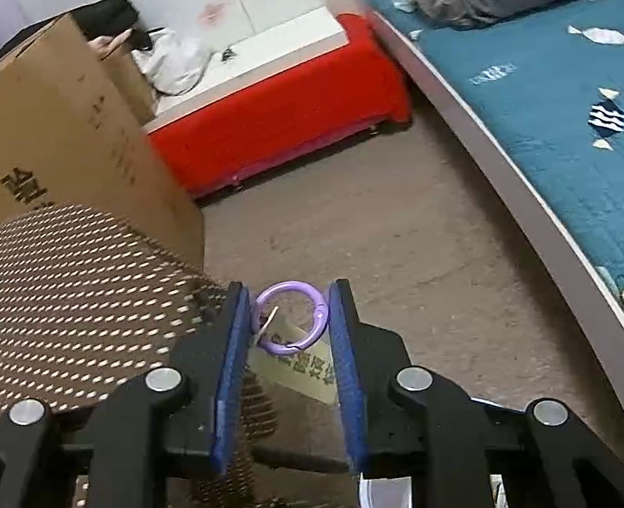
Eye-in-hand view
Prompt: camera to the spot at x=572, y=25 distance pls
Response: 0.780 metres.

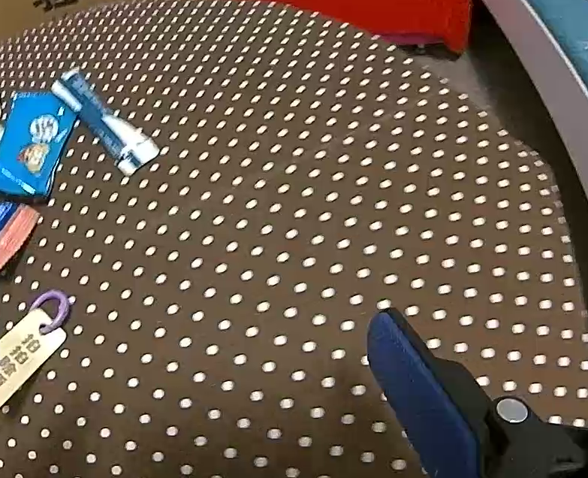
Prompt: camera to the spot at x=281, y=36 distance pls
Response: 0.289 metres.

